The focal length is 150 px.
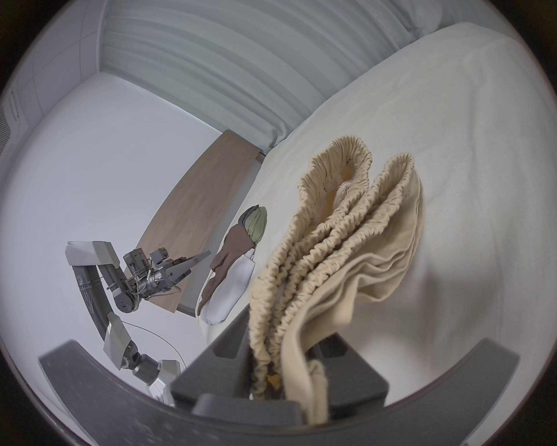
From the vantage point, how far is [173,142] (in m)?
1.01

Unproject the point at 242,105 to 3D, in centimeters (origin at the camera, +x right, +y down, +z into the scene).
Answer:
(-29.2, -96.4, 101.8)

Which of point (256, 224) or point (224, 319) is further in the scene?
point (256, 224)

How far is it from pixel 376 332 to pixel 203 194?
1151 millimetres

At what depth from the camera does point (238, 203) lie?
1.16m

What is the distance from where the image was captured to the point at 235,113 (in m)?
1.08

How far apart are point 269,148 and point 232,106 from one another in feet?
1.64

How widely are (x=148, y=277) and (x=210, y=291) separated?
26.9 cm

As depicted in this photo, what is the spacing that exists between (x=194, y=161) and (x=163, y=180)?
0.978 ft

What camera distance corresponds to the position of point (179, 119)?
3.507ft

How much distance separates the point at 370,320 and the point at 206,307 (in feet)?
1.83

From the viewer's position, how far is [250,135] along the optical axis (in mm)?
1230

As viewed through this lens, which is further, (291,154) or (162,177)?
(162,177)

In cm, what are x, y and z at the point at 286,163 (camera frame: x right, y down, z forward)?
(4.0, -29.5, 71.8)

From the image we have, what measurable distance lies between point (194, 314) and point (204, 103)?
163.6cm

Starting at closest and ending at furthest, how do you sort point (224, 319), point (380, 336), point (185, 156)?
point (380, 336) → point (224, 319) → point (185, 156)

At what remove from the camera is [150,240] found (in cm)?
76.3

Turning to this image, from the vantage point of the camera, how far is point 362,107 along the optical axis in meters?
0.39

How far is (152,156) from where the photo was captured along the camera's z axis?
899 millimetres

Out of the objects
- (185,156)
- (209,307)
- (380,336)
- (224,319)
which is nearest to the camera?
(380,336)

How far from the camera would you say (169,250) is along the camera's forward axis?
809 millimetres

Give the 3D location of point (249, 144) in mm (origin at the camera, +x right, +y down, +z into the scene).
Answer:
(-271, -755, 1336)

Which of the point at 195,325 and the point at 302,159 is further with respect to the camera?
the point at 195,325
